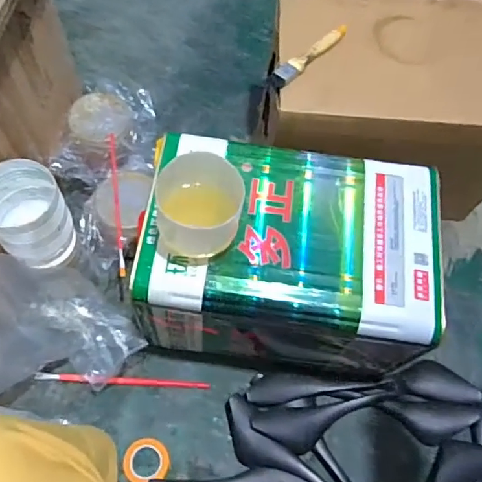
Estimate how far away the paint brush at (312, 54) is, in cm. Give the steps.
Edge pixels: (270, 84), (346, 28)
Real span across the line of sight ≈ 13.1 cm
Span in the image = √((346 - 270)² + (84 - 28)²) = 94 px
Focal length ≈ 500 px
Distance from the camera = focal length × real span / span in the image = 500 × 13.1 / 94 = 69.7 cm
